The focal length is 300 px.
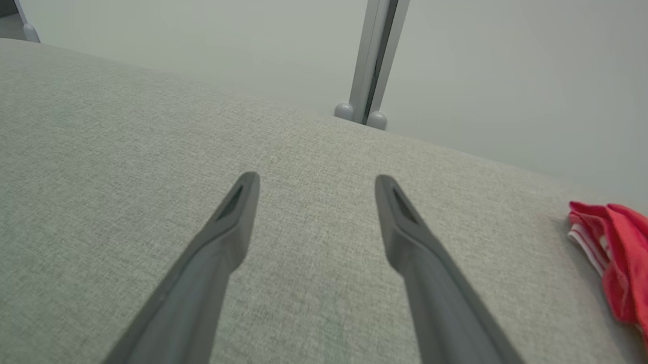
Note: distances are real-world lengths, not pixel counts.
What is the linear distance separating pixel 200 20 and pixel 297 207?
1.891ft

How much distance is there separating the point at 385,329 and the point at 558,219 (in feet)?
0.59

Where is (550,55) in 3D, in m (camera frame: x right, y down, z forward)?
(0.340, -0.189, 0.424)

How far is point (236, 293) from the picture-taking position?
0.15 metres

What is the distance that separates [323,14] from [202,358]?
548mm

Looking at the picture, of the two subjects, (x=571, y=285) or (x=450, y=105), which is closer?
(x=571, y=285)

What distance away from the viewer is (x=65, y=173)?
0.627ft

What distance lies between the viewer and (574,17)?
38.6 centimetres

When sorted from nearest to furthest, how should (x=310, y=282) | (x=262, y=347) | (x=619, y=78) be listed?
(x=262, y=347)
(x=310, y=282)
(x=619, y=78)

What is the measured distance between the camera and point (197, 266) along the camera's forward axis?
7.0cm

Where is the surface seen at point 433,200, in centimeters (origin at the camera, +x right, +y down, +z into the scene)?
(8.2, 1.3, 22.3)

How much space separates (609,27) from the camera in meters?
0.38

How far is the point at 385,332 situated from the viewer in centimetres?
14.4

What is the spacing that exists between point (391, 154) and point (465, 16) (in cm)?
31.9

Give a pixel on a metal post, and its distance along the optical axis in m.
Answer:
(379, 37), 0.498 m

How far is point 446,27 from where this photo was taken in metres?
0.45

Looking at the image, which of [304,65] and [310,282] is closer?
[310,282]

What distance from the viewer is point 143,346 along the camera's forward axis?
5.4 centimetres
